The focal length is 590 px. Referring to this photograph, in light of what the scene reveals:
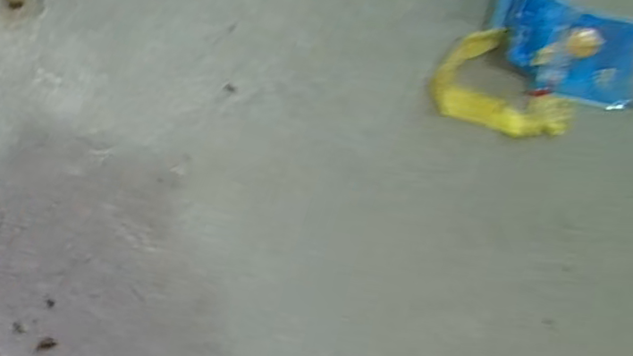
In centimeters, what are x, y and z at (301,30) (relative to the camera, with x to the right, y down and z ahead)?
(-1.1, -10.8, 43.0)

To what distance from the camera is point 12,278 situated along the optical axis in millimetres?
437

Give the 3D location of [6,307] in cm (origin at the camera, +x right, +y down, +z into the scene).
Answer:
(-23.0, 9.6, 43.6)

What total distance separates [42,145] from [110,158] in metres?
0.054

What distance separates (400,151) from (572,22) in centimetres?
14.7

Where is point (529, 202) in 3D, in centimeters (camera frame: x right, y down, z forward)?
(15.2, 1.8, 41.9)

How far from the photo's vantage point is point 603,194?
1.365 ft

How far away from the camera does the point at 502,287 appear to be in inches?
16.53

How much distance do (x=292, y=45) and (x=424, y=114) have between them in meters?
0.108

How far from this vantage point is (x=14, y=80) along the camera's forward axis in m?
0.444

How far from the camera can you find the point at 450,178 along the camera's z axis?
1.365 feet

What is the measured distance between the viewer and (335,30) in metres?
0.429

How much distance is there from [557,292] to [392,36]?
216 mm

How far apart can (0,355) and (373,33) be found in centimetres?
36.2

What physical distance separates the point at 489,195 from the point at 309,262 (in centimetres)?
13.6

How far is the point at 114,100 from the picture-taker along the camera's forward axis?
0.437 metres

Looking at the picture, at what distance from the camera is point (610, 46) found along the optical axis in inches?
16.20

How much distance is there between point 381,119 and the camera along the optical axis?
0.423 metres
